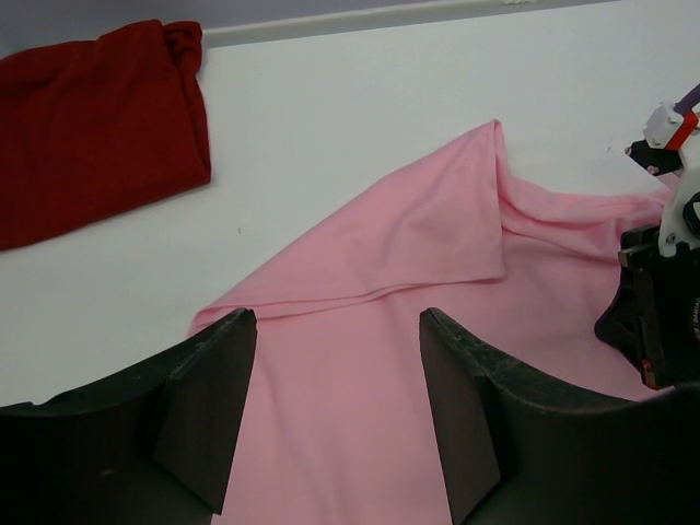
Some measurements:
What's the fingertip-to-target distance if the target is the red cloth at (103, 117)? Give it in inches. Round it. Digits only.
16
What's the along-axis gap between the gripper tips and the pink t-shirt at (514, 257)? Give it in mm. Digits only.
160
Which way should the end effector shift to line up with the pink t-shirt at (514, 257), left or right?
right
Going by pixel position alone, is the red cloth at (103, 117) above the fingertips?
yes
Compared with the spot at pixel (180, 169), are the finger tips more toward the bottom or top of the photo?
bottom
